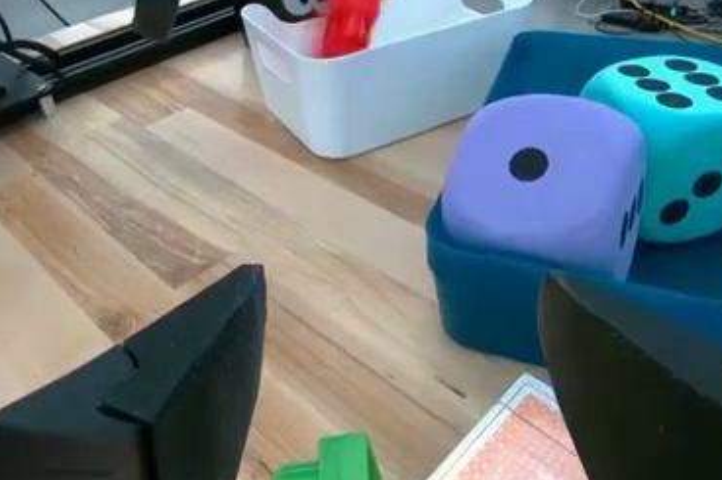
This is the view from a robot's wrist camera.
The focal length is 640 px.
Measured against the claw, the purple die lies right.
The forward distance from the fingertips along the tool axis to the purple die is 168 millimeters.
